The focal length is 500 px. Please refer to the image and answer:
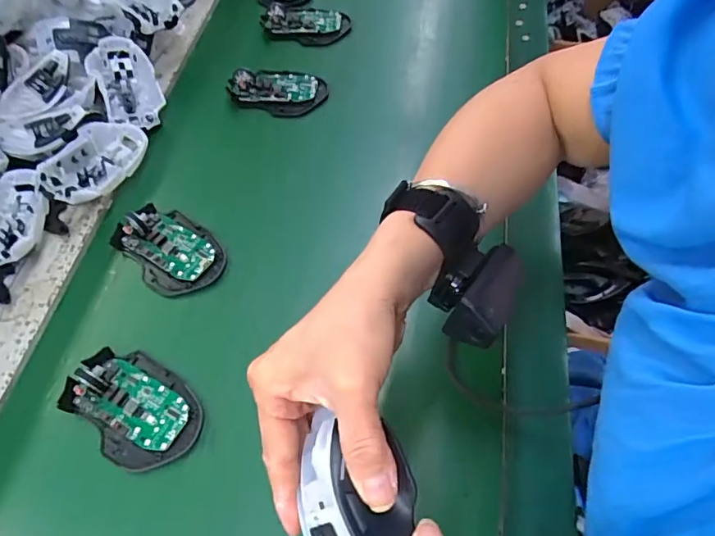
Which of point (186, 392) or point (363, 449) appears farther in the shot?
point (186, 392)

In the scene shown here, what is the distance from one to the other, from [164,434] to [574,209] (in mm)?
592

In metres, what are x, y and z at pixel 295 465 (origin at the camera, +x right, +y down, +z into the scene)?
(-0.032, 0.102, 0.256)

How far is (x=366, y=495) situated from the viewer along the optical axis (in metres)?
0.224

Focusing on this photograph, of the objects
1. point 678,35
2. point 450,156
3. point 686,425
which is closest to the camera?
point 686,425

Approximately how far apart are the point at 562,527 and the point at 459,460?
0.081m

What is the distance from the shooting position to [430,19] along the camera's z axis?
77.2 centimetres

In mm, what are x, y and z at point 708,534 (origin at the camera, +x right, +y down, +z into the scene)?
(145, 110, 206)

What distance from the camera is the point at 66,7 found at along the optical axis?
604mm

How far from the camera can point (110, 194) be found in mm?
527

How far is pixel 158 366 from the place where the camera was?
418 millimetres

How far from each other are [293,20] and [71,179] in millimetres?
338

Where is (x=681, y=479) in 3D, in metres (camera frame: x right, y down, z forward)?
(0.137, 0.090, 0.211)

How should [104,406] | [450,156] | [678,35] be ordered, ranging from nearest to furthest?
[678,35] → [450,156] → [104,406]

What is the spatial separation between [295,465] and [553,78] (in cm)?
28.1

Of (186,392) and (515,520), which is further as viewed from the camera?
(186,392)

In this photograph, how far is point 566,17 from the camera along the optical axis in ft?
3.316

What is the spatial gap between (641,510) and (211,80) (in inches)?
26.14

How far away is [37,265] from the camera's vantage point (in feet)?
1.584

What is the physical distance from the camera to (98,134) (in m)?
0.528

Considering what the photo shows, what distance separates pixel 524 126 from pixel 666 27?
0.311 feet

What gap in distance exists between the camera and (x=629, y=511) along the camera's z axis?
0.782 ft

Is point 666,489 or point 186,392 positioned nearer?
point 666,489
